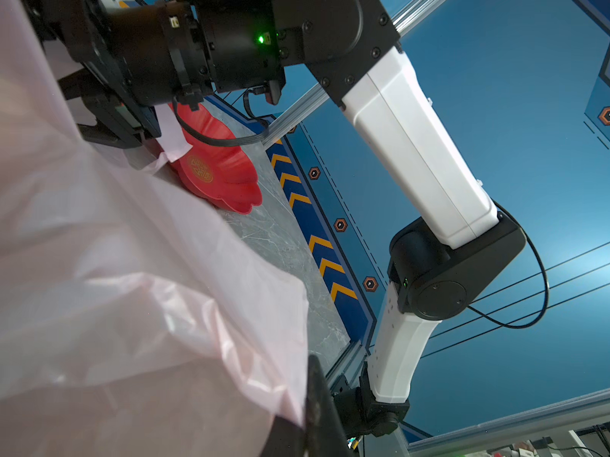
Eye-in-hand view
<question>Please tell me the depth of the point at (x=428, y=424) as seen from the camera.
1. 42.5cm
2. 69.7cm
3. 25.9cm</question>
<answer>2</answer>
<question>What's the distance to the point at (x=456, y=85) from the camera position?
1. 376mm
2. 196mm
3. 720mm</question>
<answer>3</answer>
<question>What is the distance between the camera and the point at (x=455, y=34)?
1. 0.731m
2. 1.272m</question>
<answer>1</answer>
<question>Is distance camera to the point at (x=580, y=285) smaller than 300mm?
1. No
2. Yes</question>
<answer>1</answer>
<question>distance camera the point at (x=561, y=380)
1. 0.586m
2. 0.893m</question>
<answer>1</answer>
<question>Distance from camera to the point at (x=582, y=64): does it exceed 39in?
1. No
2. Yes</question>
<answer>1</answer>
